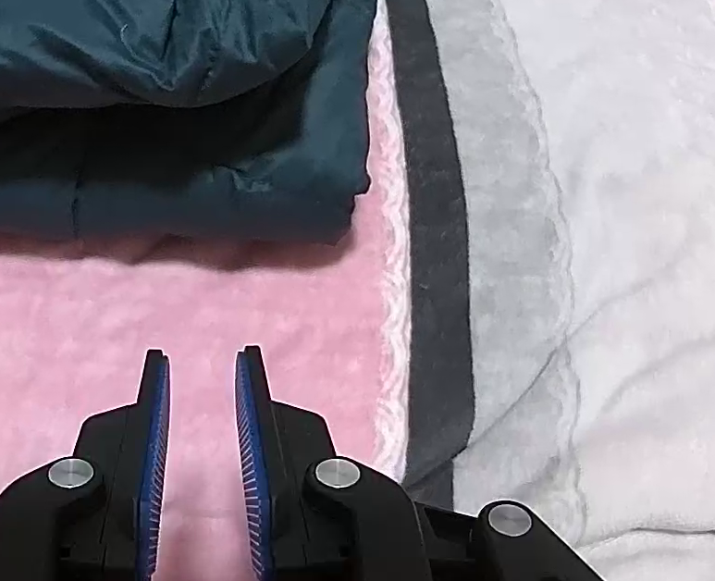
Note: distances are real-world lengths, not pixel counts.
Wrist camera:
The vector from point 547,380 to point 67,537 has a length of 20.5 centimeters.
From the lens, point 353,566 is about 6.7 centimeters away.
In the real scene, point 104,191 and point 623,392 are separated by 23.6 centimeters, point to point.
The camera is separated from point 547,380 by 23.0 centimeters.
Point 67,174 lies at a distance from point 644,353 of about 26.4 centimeters.
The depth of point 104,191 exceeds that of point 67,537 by 13.8 centimeters.
